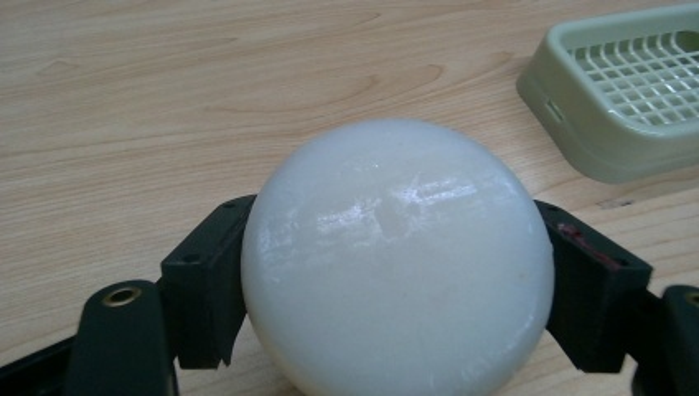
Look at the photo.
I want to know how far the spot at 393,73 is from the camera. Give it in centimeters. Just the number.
21.3
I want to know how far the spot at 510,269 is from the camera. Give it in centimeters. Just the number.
6.9
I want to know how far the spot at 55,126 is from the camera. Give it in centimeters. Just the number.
18.3
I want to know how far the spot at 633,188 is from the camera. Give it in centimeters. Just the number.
17.6
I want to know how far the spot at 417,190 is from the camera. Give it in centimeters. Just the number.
7.3
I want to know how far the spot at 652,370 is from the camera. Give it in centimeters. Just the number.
6.3
